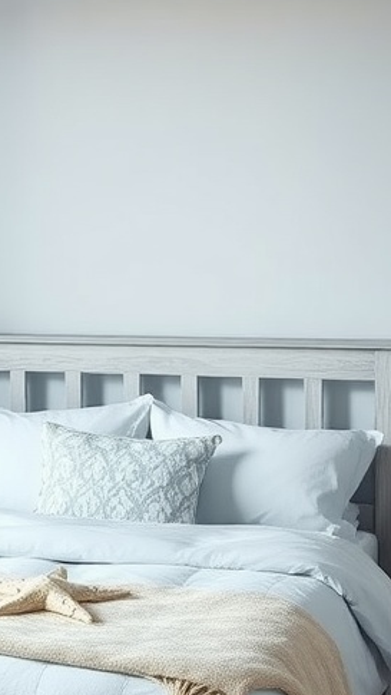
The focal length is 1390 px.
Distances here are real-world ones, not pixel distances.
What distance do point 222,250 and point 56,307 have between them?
615mm

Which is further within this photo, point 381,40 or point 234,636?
point 381,40

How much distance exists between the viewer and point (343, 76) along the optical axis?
434cm

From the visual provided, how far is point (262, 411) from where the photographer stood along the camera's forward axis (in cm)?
444

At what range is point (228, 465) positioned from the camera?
13.4ft

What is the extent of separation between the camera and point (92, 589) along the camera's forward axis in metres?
3.18

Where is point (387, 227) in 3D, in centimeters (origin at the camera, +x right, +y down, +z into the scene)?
(59, -37, 433)

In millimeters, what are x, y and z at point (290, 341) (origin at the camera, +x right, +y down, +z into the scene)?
(291, -19, 4316)

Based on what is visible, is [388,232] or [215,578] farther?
[388,232]

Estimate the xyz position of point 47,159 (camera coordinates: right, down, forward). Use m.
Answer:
(-0.50, -0.63, 4.66)

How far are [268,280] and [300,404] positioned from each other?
409 mm

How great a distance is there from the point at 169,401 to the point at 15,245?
76 centimetres

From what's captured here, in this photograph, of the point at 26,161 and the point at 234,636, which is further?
the point at 26,161

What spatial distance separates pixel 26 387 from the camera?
464 cm

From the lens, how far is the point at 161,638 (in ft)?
9.39

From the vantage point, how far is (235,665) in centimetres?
270

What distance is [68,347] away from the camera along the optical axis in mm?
4571

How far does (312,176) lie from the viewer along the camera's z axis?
439 cm

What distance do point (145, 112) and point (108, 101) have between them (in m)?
0.14

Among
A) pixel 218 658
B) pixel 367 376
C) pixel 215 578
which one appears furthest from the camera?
pixel 367 376

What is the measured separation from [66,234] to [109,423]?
0.72m

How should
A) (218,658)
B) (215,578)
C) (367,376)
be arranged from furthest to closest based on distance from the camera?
(367,376) → (215,578) → (218,658)

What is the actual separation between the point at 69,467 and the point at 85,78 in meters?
1.39
